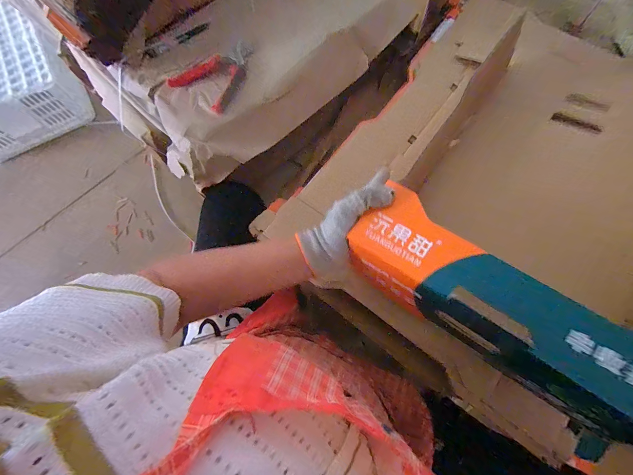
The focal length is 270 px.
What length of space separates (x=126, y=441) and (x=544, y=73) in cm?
70.6

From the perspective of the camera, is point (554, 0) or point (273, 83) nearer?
point (273, 83)

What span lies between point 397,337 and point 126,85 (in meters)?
0.66

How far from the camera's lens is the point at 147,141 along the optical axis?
0.69 metres

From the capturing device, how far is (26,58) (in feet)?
3.10

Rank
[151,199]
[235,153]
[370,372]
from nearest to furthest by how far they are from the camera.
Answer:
1. [370,372]
2. [235,153]
3. [151,199]

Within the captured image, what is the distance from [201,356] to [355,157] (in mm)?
401

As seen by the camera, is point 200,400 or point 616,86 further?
point 616,86

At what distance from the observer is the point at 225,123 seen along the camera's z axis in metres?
0.45

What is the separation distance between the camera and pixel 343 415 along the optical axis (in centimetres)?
20.0

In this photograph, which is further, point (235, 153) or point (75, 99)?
point (75, 99)

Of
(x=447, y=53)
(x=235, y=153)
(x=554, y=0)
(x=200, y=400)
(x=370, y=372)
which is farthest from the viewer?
(x=554, y=0)

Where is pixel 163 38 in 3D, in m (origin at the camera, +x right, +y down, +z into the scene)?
(-0.282, -0.368, 0.506)

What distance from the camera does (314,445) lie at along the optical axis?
0.17 meters

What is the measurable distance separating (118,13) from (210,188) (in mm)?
332

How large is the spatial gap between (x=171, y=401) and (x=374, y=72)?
61.5 cm

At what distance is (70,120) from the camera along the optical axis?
1028 mm

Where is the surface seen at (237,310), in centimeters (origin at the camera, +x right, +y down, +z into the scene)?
(-11.7, 10.9, 40.8)

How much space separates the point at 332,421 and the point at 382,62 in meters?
0.61

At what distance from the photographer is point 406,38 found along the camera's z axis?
1.839 feet

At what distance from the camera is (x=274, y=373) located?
189 millimetres

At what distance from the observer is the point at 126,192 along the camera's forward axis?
935 mm

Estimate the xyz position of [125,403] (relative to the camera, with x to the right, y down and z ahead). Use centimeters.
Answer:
(-9.3, 8.1, 13.4)
